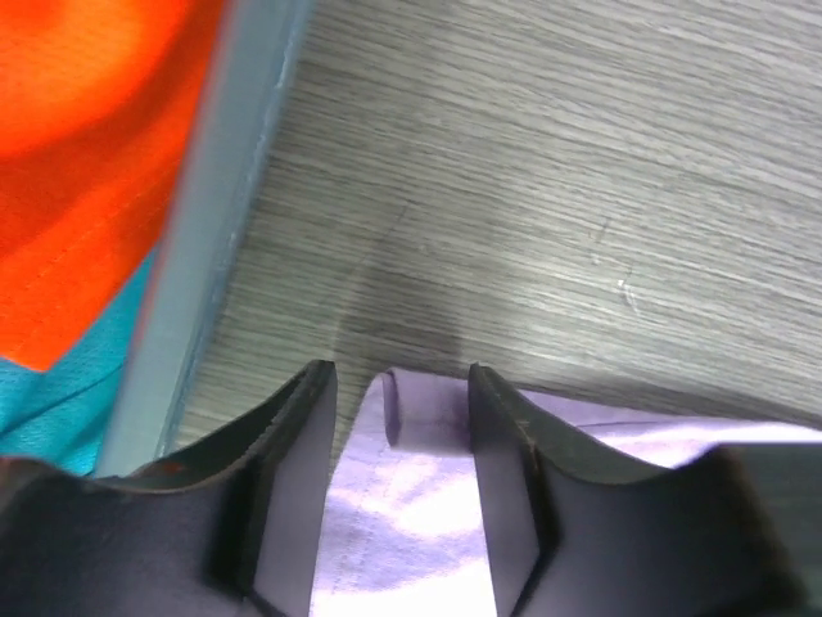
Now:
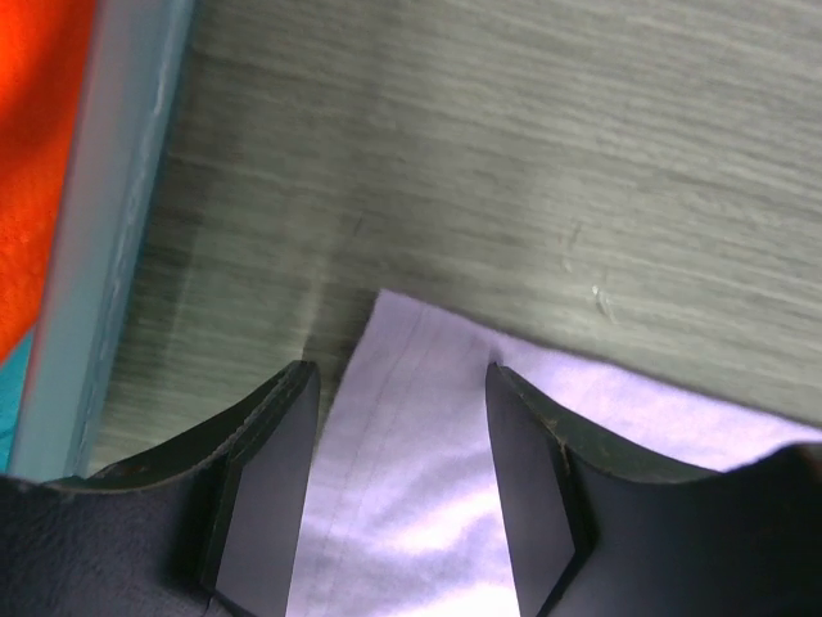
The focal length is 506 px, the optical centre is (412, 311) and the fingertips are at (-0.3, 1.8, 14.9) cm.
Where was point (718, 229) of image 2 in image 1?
[738, 229]
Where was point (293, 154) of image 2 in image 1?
[345, 146]
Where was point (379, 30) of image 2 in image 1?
[429, 33]
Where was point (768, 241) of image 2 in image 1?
[786, 242]
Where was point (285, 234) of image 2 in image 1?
[334, 220]
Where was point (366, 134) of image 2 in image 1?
[413, 129]
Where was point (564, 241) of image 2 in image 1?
[593, 235]
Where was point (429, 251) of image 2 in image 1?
[466, 240]
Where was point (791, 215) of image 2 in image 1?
[809, 218]
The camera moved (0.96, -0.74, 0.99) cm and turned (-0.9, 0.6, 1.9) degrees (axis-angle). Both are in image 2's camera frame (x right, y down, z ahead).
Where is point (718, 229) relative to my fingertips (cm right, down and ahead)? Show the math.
Match in image 1: (738, 229)
Lens distortion: small
Corrected for the turn = (738, 229) rotated by (0.9, -0.6, -1.9) degrees = (728, 211)
Disparity in y = 211 - 229 = -18 px
Pixels from centre = 211 - 311 = -100 px
Depth = (focal length · move down - pixels from centre · move ahead) / disparity = (506 · (-0.74) - (-100) · 0.99) / (-18) = (-374.44 - (-99)) / (-18) = -275.44 / (-18) = 15.3 cm
Right of the camera = (x - centre x) · depth / focal length = (718 - 412) · 15.3 / 506 = 9.3 cm
Down from the camera = (y - centre y) · depth / focal length = (229 - 311) · 15.3 / 506 = -2.5 cm
Offset = (right, down, depth) - fingertips = (9.3, -2.5, 15.3) - (-0.3, 1.8, 14.9) = (9.6, -4.3, 0.4) cm
Between the fingers? no
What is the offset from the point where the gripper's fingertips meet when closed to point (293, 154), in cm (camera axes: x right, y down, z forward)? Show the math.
Match in image 1: (345, 146)
Lens distortion: small
Corrected for the turn = (345, 146) rotated by (0.9, -0.6, -1.9) degrees = (334, 139)
Disparity in x = 334 - 293 = 41 px
Pixels from centre = 334 - 412 = -78 px
Depth = (focal length · move right - pixels from centre · move ahead) / disparity = (506 · 0.96 - (-78) · 0.99) / 41 = (485.76 - (-77.22)) / 41 = 562.98 / 41 = 13.7 cm
Right of the camera = (x - centre x) · depth / focal length = (293 - 412) · 13.7 / 506 = -3.2 cm
Down from the camera = (y - centre y) · depth / focal length = (154 - 311) · 13.7 / 506 = -4.3 cm
Offset = (right, down, depth) - fingertips = (-3.2, -4.3, 13.7) - (-0.3, 1.8, 14.9) = (-2.9, -6.1, -1.2) cm
Between the fingers? no
